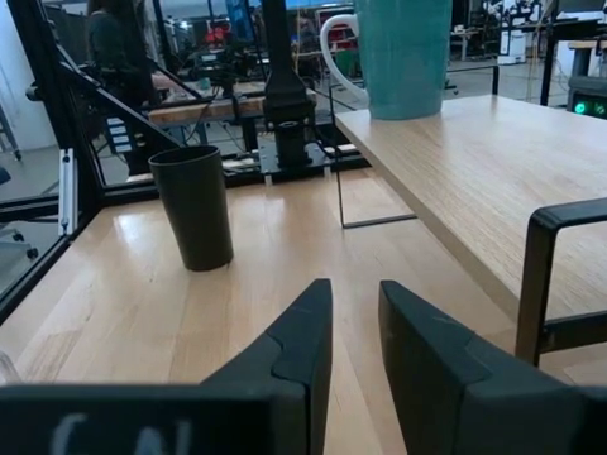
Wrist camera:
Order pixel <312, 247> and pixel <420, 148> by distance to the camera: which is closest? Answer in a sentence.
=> For pixel <312, 247> versus pixel <420, 148>, closer to the camera is pixel <420, 148>.
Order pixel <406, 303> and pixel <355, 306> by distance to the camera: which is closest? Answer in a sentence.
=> For pixel <406, 303> versus pixel <355, 306>, closer to the camera is pixel <406, 303>.
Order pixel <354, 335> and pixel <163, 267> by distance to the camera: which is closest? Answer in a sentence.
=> For pixel <354, 335> versus pixel <163, 267>, closer to the camera is pixel <354, 335>.
